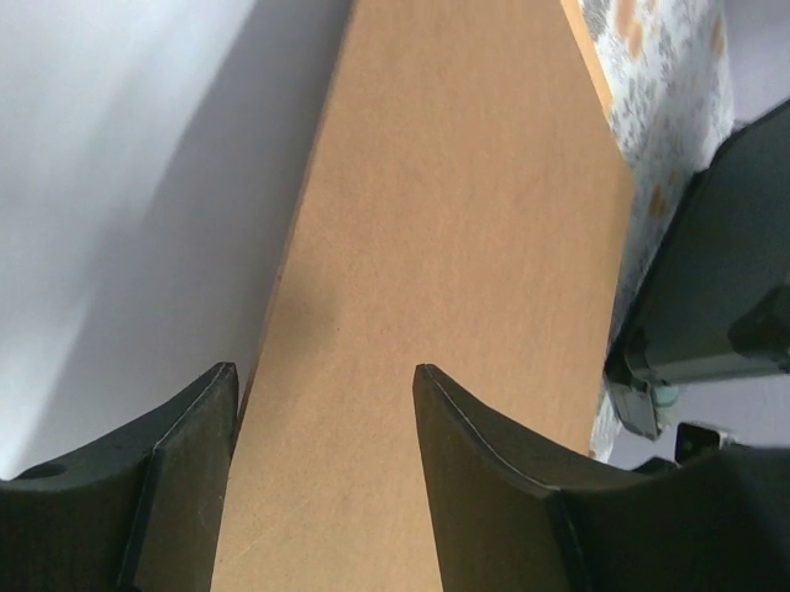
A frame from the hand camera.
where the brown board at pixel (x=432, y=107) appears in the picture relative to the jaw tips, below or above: above
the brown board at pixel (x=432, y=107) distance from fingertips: 13.0cm
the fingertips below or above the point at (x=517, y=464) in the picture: above
